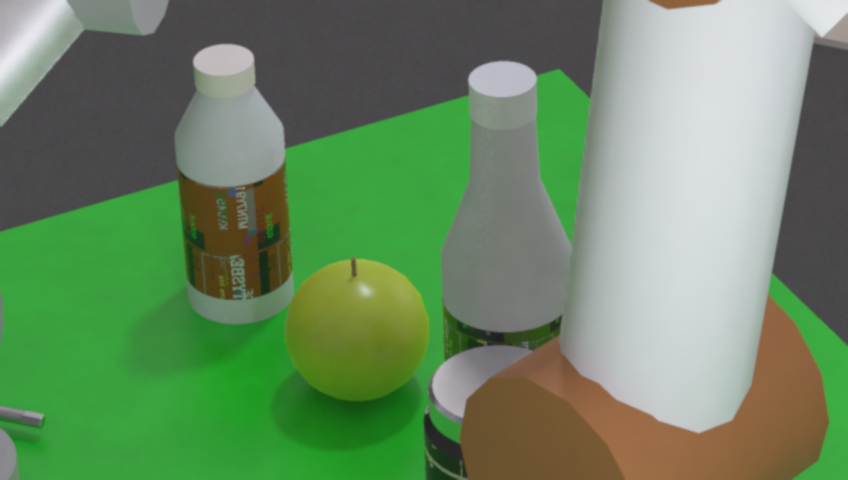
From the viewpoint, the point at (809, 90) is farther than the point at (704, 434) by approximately 2.1 m.
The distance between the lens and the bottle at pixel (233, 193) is 1.7 m.
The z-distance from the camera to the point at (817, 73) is 3.6 m.
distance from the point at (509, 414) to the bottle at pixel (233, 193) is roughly 0.4 m
